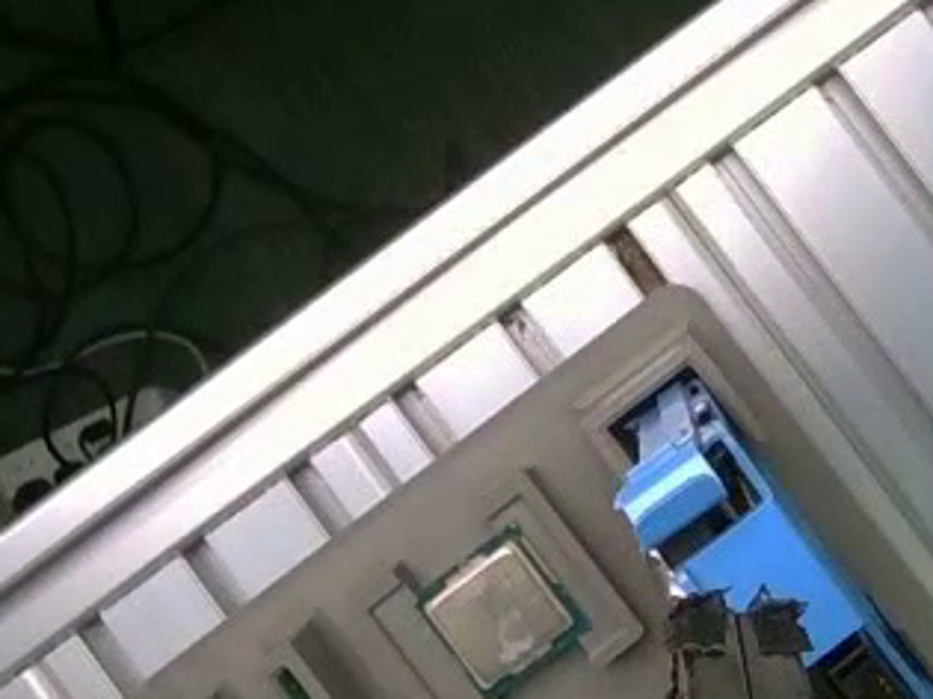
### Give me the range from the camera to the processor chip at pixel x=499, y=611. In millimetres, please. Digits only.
327

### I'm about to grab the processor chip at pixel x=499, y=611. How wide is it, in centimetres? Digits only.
3.4

